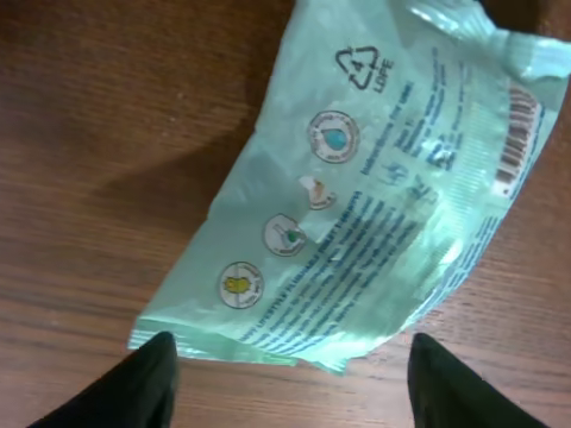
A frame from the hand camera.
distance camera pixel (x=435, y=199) 10.0cm.
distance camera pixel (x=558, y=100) 10.9cm.
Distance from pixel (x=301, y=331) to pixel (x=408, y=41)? 8.2cm.
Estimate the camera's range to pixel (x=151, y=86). 11.3cm.
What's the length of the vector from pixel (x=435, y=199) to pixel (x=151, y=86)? 8.7cm.
